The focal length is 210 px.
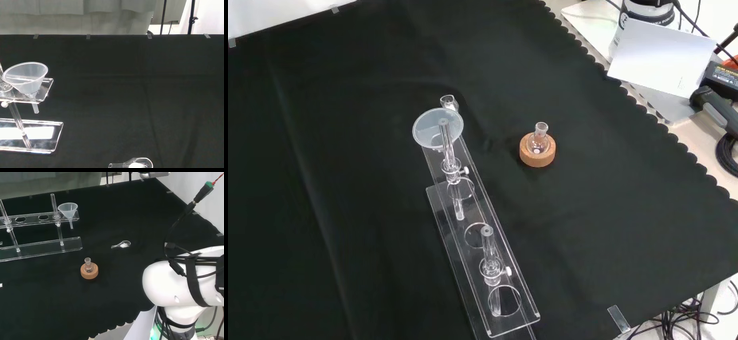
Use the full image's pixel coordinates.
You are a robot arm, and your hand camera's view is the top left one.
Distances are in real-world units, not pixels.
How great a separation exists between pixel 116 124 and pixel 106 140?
61 millimetres

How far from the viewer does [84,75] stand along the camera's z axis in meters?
0.801

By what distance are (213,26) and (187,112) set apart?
2.841 feet

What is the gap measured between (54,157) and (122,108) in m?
0.249

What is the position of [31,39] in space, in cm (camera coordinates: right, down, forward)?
(-37.5, -20.5, 99.5)

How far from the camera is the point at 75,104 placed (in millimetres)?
684

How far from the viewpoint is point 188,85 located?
773 millimetres

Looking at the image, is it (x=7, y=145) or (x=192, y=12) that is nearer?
(x=7, y=145)

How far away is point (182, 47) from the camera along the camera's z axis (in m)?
0.976

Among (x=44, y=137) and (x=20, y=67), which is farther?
(x=44, y=137)

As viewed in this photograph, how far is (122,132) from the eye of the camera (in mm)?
604

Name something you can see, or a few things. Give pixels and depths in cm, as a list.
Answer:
- stand (45, 88): 47.3 cm
- funnel (25, 77): 46.7 cm

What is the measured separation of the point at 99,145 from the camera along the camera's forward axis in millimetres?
569

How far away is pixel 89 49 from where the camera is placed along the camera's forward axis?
0.948 meters

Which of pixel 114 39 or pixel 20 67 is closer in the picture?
pixel 20 67

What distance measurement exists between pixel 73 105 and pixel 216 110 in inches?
17.72

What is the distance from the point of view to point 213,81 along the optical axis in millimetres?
794

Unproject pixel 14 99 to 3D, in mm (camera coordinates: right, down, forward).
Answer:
(-207, 31, 454)
